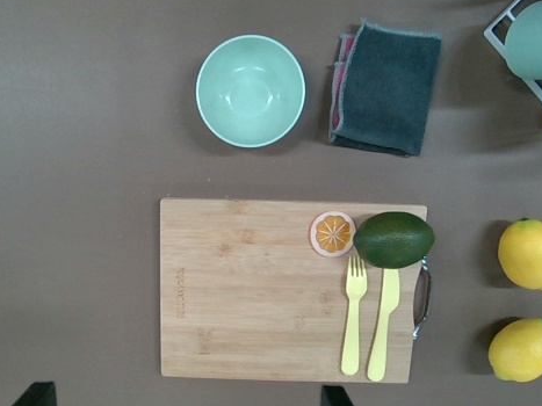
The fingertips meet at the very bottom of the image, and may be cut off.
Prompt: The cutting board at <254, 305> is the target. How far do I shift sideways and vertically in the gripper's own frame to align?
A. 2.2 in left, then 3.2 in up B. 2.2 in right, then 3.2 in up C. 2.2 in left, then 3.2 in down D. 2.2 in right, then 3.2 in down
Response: D. 2.2 in right, then 3.2 in down

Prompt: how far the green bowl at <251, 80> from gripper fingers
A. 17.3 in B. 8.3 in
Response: A. 17.3 in

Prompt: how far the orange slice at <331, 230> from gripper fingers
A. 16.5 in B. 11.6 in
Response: A. 16.5 in

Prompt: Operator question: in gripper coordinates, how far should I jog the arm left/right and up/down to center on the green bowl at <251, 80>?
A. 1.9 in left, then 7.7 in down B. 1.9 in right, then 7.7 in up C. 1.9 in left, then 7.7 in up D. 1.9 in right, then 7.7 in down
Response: B. 1.9 in right, then 7.7 in up

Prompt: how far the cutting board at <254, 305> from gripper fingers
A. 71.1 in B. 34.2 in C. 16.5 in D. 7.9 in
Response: C. 16.5 in

